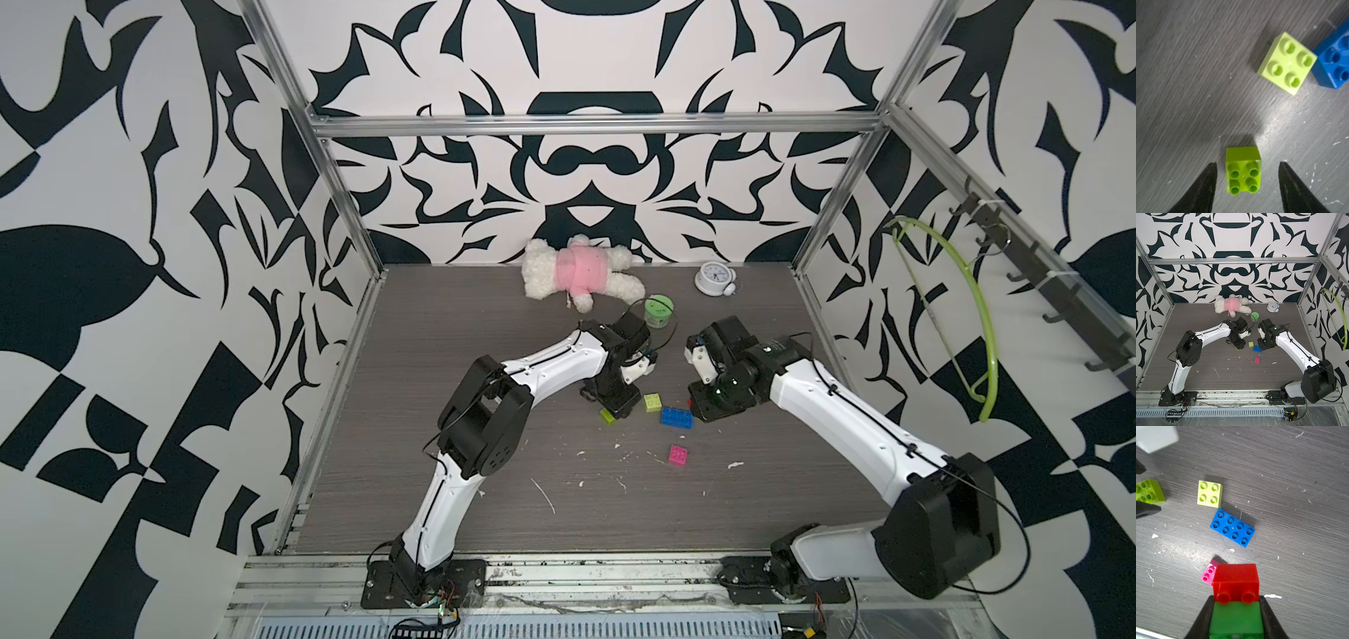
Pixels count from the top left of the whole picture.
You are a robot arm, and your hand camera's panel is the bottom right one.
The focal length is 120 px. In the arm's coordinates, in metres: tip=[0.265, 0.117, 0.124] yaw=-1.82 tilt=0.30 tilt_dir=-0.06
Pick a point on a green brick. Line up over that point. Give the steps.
Green brick: at (1235, 617)
Spot straight below the gripper: (1245, 552)
Error right in the image: about -0.002 m
Error up in the image: about 0.007 m, after correcting for the viewing angle (in raw pixels, the point is below the landing spot)
Image right, in the arm's axes = (cos(yaw), sin(yaw)) = (cos(-1.82), sin(-1.82)) = (-0.247, -0.969)
Image up, in the arm's axes = (-sin(yaw), cos(yaw)) = (0.969, -0.247)
Move = error right * image right + error up * image up = -0.002 * (-0.247, -0.969) + 0.007 * (0.969, -0.247) = (0.007, 0.000) m
Goal = tip + move = (0.265, 0.117) + (0.007, 0.000) = (0.272, 0.117) m
Length of the move = sqrt(0.007^2 + 0.000^2) = 0.007 m
Lined up already (within 0.02 m)? 0.007 < 0.02, so yes
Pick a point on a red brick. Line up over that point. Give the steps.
Red brick: at (1235, 579)
Spot straight below the gripper: (1245, 552)
Error right in the image: about -0.002 m
Error up in the image: about 0.024 m, after correcting for the viewing angle (in raw pixels, the point is below the landing spot)
Image right, in the arm's axes = (cos(yaw), sin(yaw)) = (cos(-1.82), sin(-1.82)) = (-0.247, -0.969)
Image up, in the arm's axes = (-sin(yaw), cos(yaw)) = (0.969, -0.247)
Move = error right * image right + error up * image up = -0.002 * (-0.247, -0.969) + 0.024 * (0.969, -0.247) = (0.024, -0.004) m
Goal = tip + move = (0.265, 0.117) + (0.024, -0.004) = (0.289, 0.113) m
Length of the move = sqrt(0.024^2 + (-0.004)^2) = 0.024 m
Lined up already (within 0.02 m)? 0.024 >= 0.02, so no
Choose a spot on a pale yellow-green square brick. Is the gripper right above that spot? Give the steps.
Pale yellow-green square brick: at (1209, 494)
Spot straight below the gripper: (1245, 552)
Error right in the image: about -0.050 m
Error up in the image: about 0.088 m
Image right, in the arm's axes = (cos(yaw), sin(yaw)) = (cos(-1.82), sin(-1.82)) = (-0.247, -0.969)
Image up, in the arm's axes = (-sin(yaw), cos(yaw)) = (0.969, -0.247)
Move = error right * image right + error up * image up = -0.050 * (-0.247, -0.969) + 0.088 * (0.969, -0.247) = (0.098, 0.027) m
Goal = tip + move = (0.265, 0.117) + (0.098, 0.027) = (0.363, 0.144) m
Length of the move = sqrt(0.098^2 + 0.027^2) = 0.102 m
Lined up (within 0.02 m)? 0.102 >= 0.02, so no
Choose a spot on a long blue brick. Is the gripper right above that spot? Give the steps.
Long blue brick: at (1232, 528)
Spot straight below the gripper: (1245, 552)
Error right in the image: about -0.018 m
Error up in the image: about 0.042 m
Image right, in the arm's axes = (cos(yaw), sin(yaw)) = (cos(-1.82), sin(-1.82)) = (-0.247, -0.969)
Image up, in the arm's axes = (-sin(yaw), cos(yaw)) = (0.969, -0.247)
Move = error right * image right + error up * image up = -0.018 * (-0.247, -0.969) + 0.042 * (0.969, -0.247) = (0.045, 0.007) m
Goal = tip + move = (0.265, 0.117) + (0.045, 0.007) = (0.310, 0.124) m
Length of the move = sqrt(0.045^2 + 0.007^2) = 0.046 m
Lined up (within 0.02 m)? 0.046 >= 0.02, so no
